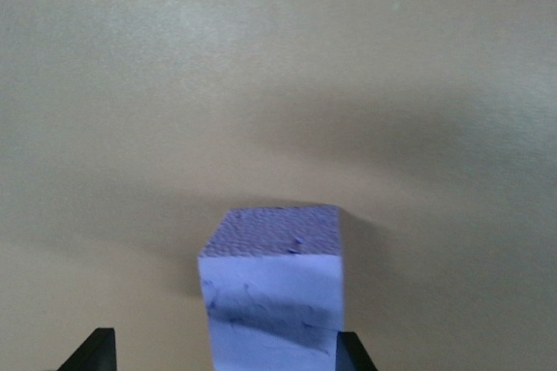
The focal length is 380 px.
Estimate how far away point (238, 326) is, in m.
0.165
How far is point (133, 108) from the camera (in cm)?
20.1
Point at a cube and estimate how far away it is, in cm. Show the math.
Pixel: (271, 272)
Edges: (202, 291), (342, 291)
Size in pixels = 342 - 202 = 140 px
Real size ≈ 5.9 cm
Depth = focal length · real size / size in pixels = 380 · 5.9 / 140 = 16.0 cm
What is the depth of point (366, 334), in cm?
22.3
